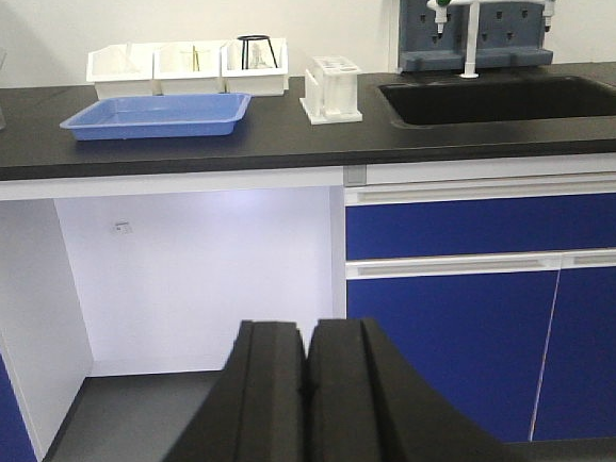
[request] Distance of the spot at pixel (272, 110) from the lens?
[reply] Roughly 112.8 centimeters.
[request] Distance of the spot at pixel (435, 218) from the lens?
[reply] Roughly 92.4 centimeters.
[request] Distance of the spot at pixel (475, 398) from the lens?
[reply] Roughly 109.5 centimeters.
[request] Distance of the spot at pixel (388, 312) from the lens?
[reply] Roughly 100.1 centimeters.
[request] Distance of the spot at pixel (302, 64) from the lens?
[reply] Roughly 150.5 centimeters.
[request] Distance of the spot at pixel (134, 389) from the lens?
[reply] Roughly 144.9 centimeters.
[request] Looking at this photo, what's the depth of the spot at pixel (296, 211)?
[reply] Roughly 129.3 centimeters.
